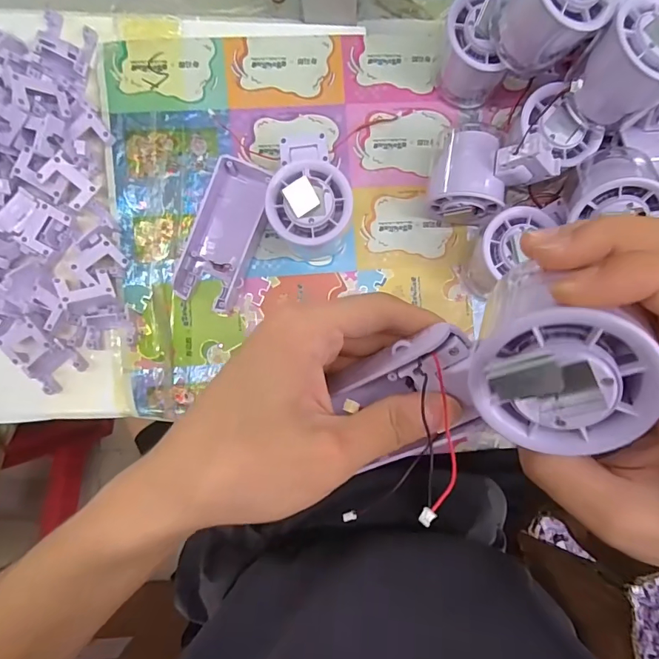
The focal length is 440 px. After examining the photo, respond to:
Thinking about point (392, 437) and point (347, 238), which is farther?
point (347, 238)

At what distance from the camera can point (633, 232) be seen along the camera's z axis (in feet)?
0.47

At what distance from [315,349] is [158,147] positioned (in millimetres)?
276

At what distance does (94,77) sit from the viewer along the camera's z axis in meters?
0.36

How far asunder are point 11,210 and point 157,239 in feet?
0.32

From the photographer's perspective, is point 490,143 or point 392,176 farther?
point 392,176

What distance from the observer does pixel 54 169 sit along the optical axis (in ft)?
1.10

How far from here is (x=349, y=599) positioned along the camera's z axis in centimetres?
32.8

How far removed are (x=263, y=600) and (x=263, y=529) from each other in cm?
14.0

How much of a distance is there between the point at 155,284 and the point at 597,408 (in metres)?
0.32

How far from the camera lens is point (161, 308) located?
1.164ft

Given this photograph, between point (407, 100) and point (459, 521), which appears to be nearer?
point (407, 100)

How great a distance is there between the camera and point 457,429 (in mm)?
186

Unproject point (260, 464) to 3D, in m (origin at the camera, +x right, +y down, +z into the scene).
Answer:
(-0.024, 0.047, 0.152)

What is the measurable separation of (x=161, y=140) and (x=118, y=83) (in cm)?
5.1

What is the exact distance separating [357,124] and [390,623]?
1.241ft

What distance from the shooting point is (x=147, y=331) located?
354mm

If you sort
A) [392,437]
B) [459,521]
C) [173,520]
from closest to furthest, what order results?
[173,520] → [392,437] → [459,521]

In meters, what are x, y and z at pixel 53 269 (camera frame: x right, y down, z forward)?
(-0.209, -0.044, 0.352)

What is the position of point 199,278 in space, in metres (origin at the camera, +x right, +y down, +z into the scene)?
(-0.100, -0.039, 0.353)

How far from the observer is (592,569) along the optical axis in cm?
52.4

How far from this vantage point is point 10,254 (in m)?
0.35

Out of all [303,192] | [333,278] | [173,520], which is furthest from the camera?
[333,278]
